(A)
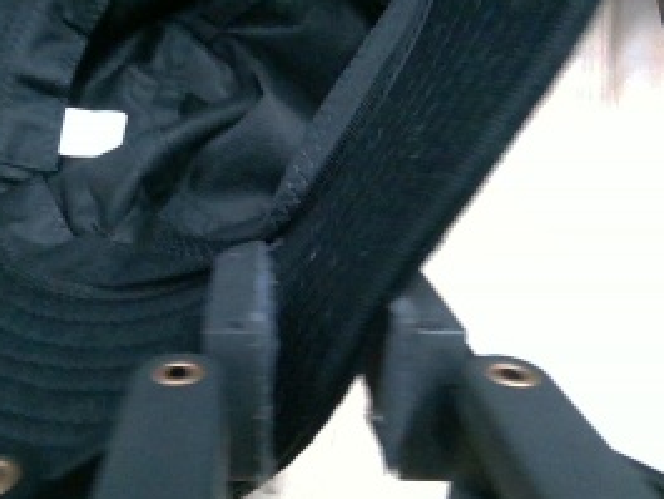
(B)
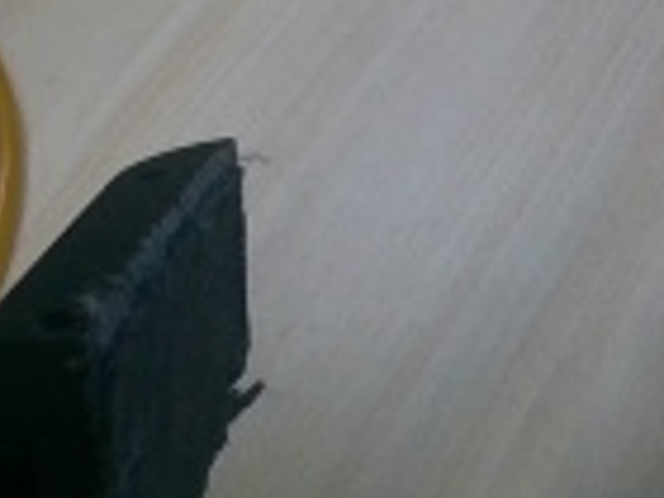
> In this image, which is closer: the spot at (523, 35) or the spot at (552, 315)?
spot at (552, 315)
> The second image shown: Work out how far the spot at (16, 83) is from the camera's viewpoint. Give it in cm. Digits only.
20.5
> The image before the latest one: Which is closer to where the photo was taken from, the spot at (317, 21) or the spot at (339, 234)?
spot at (339, 234)
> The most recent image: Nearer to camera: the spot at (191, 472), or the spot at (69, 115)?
spot at (191, 472)
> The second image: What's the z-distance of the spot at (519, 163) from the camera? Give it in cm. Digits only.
17.8
